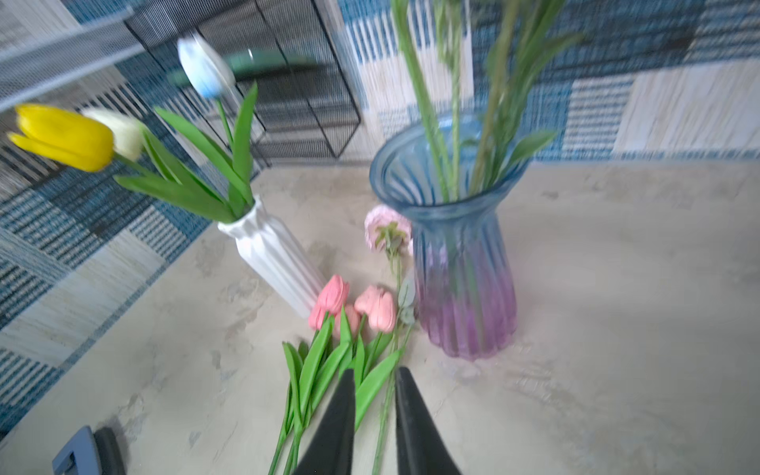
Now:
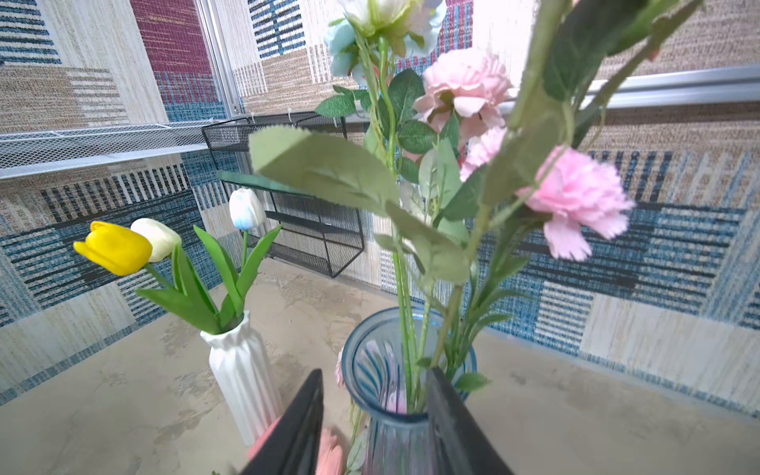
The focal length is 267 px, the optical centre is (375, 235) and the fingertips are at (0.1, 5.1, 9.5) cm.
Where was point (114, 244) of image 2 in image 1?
[61, 128]
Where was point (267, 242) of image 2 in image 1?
[248, 110]
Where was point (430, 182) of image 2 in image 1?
out of view
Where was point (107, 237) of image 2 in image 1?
[47, 121]
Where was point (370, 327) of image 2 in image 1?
[393, 150]
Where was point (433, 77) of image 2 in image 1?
out of view
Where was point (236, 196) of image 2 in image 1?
[184, 50]
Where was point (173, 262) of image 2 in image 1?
[151, 153]
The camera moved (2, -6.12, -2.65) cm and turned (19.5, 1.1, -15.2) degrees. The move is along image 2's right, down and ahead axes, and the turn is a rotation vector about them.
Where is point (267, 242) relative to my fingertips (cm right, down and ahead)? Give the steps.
Match in image 1: (248, 110)
Lens distortion: small, but non-square pixels can throw off triangulation
Estimated depth ≈ 32.6 cm
Right of the camera = (x − centre x) × depth / focal length = (267 − 375) × 32.6 / 267 = -13.2 cm
Down from the camera = (y − centre y) × depth / focal length = (242 − 235) × 32.6 / 267 = 0.9 cm
From the fingertips = (right, down, depth) − fingertips = (-13.2, 0.9, 32.6) − (0.1, 5.1, 9.5) = (-13.3, -4.2, 23.1) cm
Between the fingers? no
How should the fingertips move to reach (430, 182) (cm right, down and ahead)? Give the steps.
Match in image 1: out of view, so can't triangulate
Estimated depth ≈ 22.2 cm
Right of the camera ≈ 4.6 cm
Down from the camera ≈ -4.1 cm
From the fingertips = (right, down, depth) − fingertips = (4.6, -4.1, 22.2) − (0.1, 5.1, 9.5) = (4.5, -9.2, 12.7) cm
Between the fingers? no
